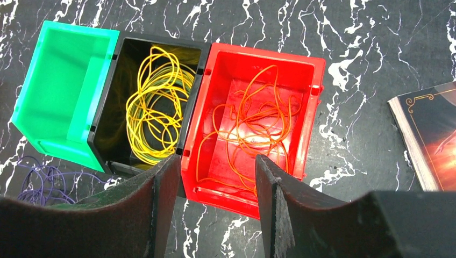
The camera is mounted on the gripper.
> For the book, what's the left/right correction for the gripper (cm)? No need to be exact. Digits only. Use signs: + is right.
23
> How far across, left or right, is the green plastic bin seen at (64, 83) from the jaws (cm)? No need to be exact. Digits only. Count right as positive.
-23
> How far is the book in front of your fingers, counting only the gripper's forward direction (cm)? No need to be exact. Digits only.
10
